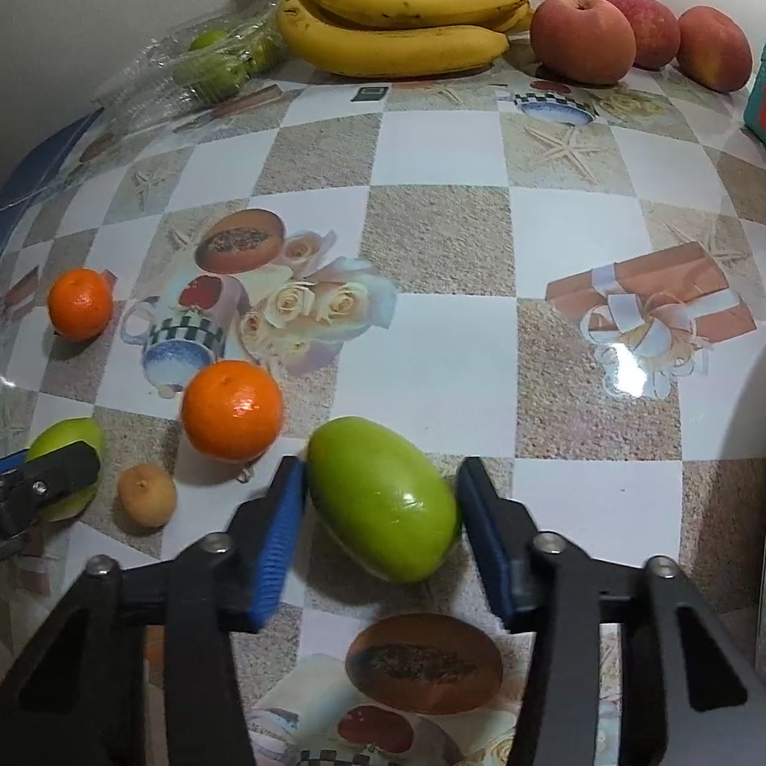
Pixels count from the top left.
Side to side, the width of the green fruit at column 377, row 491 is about 3.4 cm.
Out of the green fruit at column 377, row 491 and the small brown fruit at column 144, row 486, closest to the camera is the green fruit.
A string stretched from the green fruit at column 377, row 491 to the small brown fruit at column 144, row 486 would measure 9.2 cm.
